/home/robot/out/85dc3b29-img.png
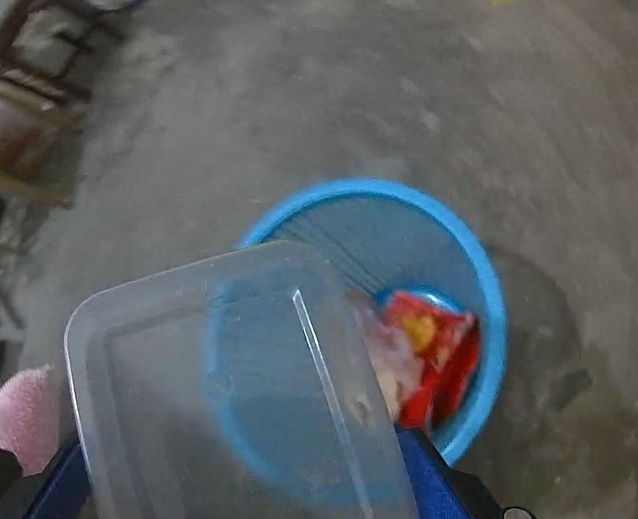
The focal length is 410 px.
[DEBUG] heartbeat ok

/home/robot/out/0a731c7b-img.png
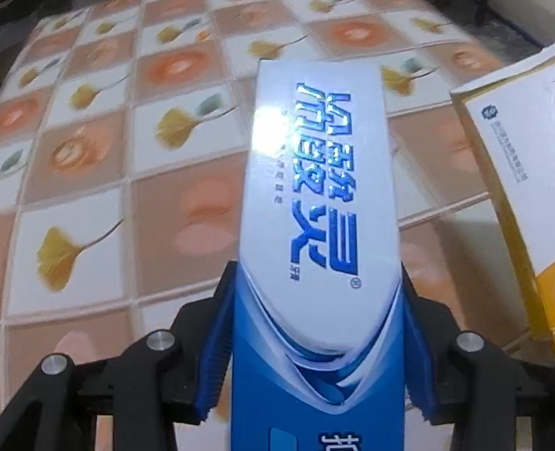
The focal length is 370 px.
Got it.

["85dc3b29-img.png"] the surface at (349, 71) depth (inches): 23.9
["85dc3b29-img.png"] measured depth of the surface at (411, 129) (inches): 20.6
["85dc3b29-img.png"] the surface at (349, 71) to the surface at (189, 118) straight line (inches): 14.2
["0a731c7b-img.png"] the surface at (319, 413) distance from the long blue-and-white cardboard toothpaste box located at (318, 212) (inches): 2.3
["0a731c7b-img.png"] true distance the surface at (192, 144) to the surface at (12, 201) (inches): 6.4
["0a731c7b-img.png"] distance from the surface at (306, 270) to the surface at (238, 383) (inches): 1.4
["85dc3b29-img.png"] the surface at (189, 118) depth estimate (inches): 30.8
